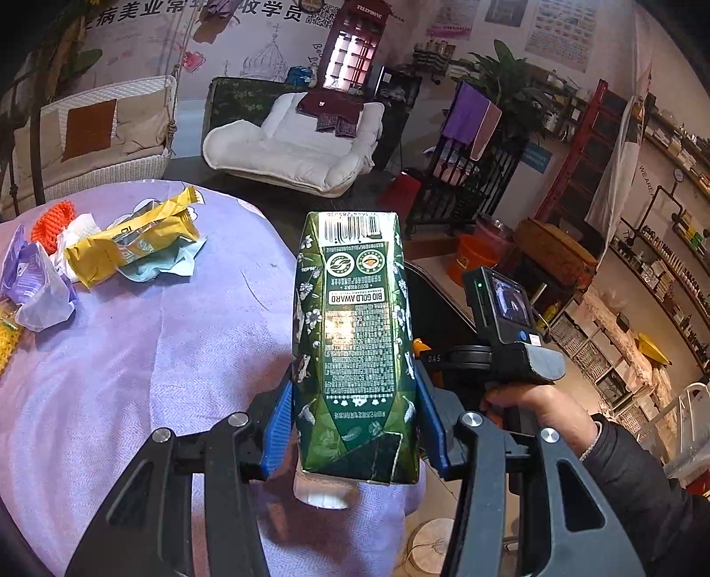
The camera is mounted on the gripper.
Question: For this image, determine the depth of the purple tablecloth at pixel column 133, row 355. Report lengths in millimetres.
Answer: 160 millimetres

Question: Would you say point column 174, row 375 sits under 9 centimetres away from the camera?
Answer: no

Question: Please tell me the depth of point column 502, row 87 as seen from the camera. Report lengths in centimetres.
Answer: 132.5 centimetres

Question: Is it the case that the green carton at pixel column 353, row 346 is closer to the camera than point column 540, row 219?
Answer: yes

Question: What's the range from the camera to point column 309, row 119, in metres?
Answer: 1.461 metres

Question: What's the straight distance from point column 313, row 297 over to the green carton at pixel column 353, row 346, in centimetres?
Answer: 2.6 centimetres

